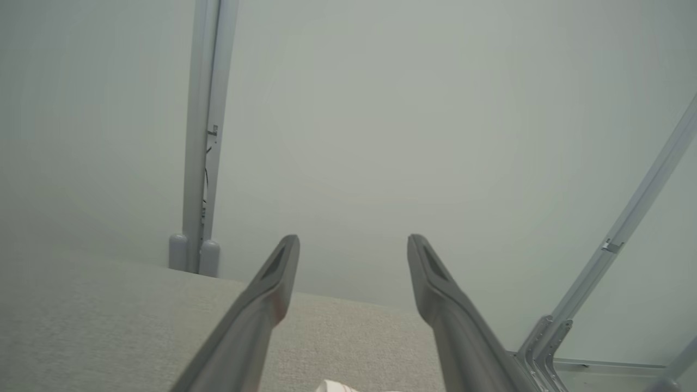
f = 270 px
> Which is closer: the point at (377,126), the point at (63,326)?
the point at (63,326)
> How far is the point at (573,293) from where the picture was taken?
71.4 centimetres
> Estimate how far from the lens the point at (394,158) is.
57.7 centimetres
> I need to know: is the point at (219,41) nearer the camera than the point at (494,230) is?
yes
> What distance separates the point at (336,158) from the camera?
57.2 centimetres
> Based on this photo, what's the distance between the point at (377,126) and the point at (219,41)?
33.2 centimetres
